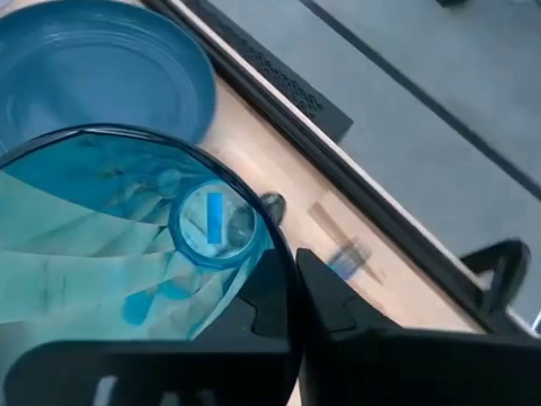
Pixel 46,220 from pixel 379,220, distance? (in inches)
~13.5 inches
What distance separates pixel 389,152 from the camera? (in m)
That's 1.591 metres.
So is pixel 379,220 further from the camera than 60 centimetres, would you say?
No
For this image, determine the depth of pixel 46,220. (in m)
It's about 0.123 metres away.
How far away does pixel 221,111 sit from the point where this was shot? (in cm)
Close to 43.1 centimetres.
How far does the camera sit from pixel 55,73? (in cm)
I'd estimate 39.1 centimetres.
